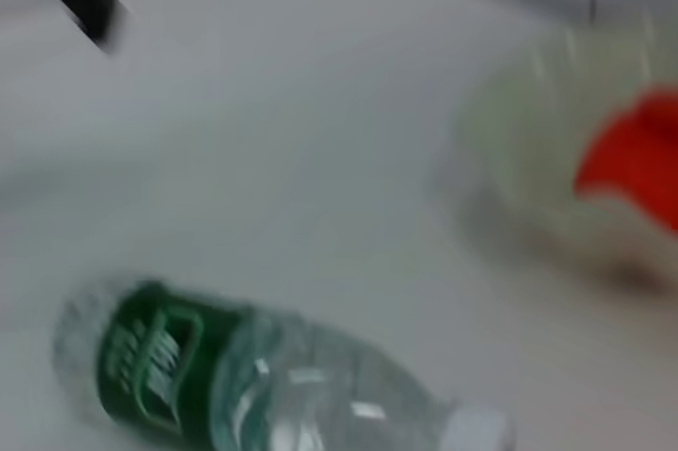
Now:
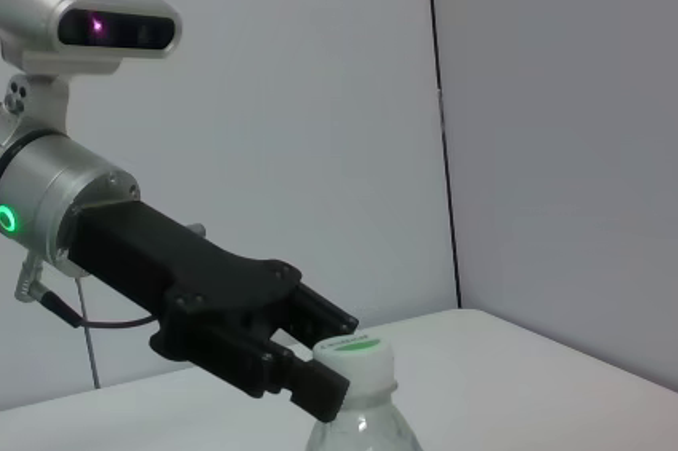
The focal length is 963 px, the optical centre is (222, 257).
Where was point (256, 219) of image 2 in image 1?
out of view
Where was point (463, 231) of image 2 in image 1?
out of view
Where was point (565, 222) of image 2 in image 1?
out of view
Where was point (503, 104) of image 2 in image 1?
out of view
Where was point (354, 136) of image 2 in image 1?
out of view
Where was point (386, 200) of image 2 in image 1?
out of view
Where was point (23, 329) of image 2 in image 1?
out of view
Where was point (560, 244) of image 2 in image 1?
out of view
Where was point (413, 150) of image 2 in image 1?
out of view
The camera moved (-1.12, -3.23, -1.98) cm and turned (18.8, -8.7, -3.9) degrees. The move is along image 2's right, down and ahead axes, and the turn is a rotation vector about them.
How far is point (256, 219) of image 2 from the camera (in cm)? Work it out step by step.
Match in image 1: out of view, so can't triangulate
Depth by eye: about 96.7 cm
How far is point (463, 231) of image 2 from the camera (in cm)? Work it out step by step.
Match in image 1: out of view, so can't triangulate
Depth by eye: about 101.3 cm
